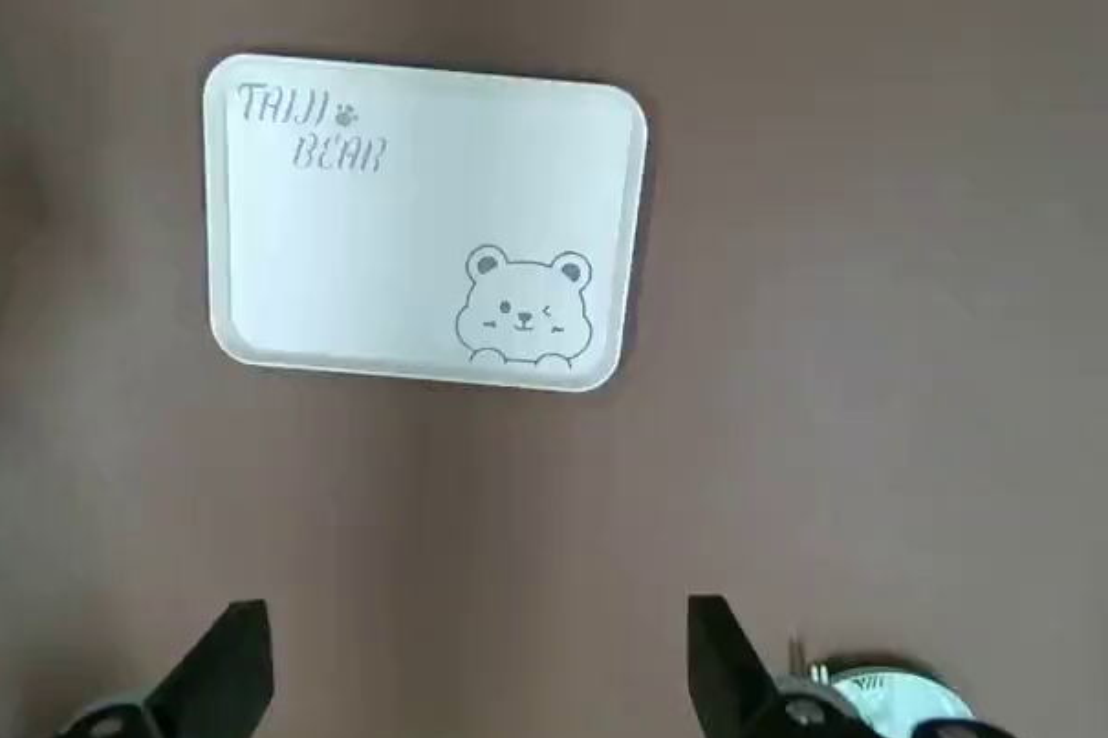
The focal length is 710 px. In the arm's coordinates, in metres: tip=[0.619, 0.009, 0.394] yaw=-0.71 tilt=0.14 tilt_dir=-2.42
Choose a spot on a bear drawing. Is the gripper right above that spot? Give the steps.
Bear drawing: at (524, 314)
Where the gripper would land: (523, 296)
Offset right in the picture ≈ 0.000 m
Offset up in the picture ≈ -0.014 m
Picture right, in the arm's axes = (cos(yaw), sin(yaw)) = (cos(-0.71), sin(-0.71)) = (0.758, -0.652)
Picture up, in the arm's axes = (-sin(yaw), cos(yaw)) = (0.652, 0.758)
Move = offset right × picture right + offset up × picture up = 0.000 × (0.758, -0.652) + (-0.014) × (0.652, 0.758) = (-0.009, -0.011) m
Target = tip + move = (0.619, 0.009) + (-0.009, -0.011) = (0.610, -0.002) m
Distance to move = √((-0.009)² + (-0.011)²) = 0.014 m
Lined up (within 0.02 m)? 0.014 < 0.02, so yes
